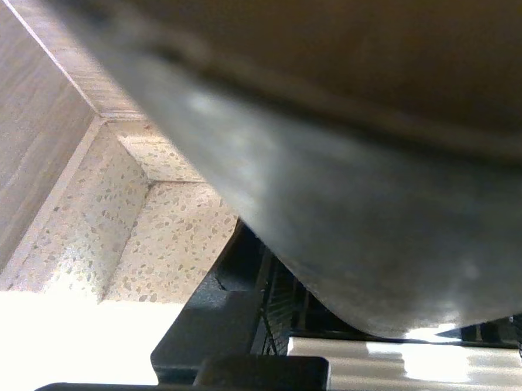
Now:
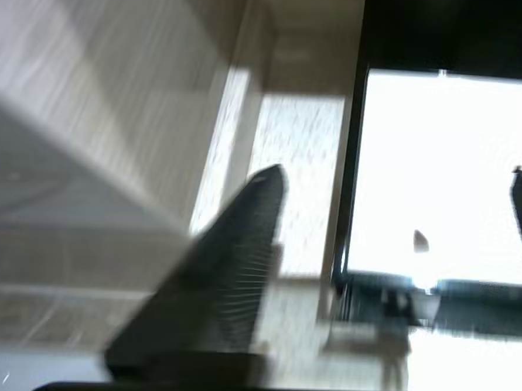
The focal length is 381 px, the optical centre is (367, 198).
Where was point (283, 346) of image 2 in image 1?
out of view
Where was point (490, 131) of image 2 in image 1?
out of view
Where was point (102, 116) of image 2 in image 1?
out of view
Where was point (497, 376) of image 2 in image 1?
out of view
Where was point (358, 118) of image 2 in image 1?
out of view
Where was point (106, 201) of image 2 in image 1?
out of view
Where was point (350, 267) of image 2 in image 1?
out of view
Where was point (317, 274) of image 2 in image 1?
out of view
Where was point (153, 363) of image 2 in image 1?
on the gripper
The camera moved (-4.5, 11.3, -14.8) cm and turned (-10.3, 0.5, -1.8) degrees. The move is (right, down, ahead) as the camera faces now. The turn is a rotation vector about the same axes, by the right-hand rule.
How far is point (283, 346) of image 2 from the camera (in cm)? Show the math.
Same point in image 1: out of view, so can't triangulate
Estimated depth ~ 26.6 cm
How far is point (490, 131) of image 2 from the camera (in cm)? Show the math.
Same point in image 1: out of view, so can't triangulate
Estimated depth ~ 26.2 cm
